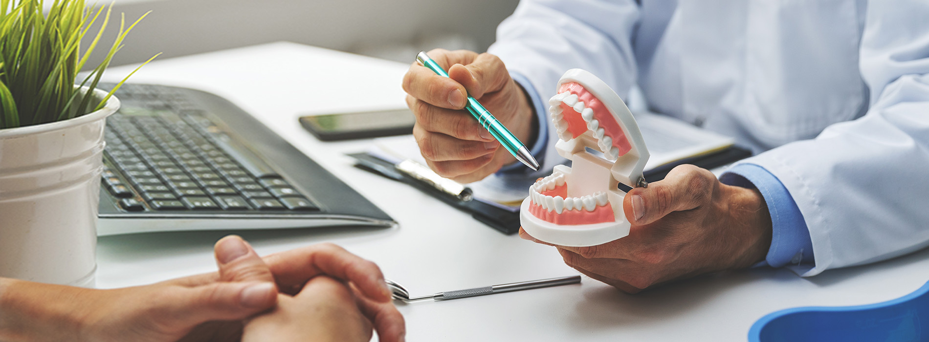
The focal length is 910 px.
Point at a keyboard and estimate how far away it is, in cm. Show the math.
Location: (212, 170)
Edges: (106, 145), (393, 223)
Size in the image = sqrt((393 - 106)^2 + (223 - 145)^2) = 297 px
True size ≈ 23.4 cm
Distance = focal length * true size / size in the image = 910 * 23.4 / 297 = 71.7 cm
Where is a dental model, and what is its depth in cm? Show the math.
Location: (588, 175)
Edges: (571, 245), (603, 82)
Size in the image = sqrt((603 - 571)^2 + (245 - 82)^2) = 166 px
True size ≈ 9.7 cm
Distance = focal length * true size / size in the image = 910 * 9.7 / 166 = 53.2 cm
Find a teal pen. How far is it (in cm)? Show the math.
Location: (488, 120)
Edges: (419, 52), (538, 169)
Size in the image = sqrt((538 - 419)^2 + (169 - 52)^2) = 167 px
True size ≈ 11.4 cm
Distance = focal length * true size / size in the image = 910 * 11.4 / 167 = 62.1 cm
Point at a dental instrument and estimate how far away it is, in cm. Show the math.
Location: (481, 290)
Edges: (392, 295), (580, 281)
Size in the image = sqrt((580 - 392)^2 + (295 - 281)^2) = 189 px
True size ≈ 12.1 cm
Distance = focal length * true size / size in the image = 910 * 12.1 / 189 = 58.3 cm
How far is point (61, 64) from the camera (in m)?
0.506
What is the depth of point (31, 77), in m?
0.507
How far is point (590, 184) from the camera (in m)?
0.549
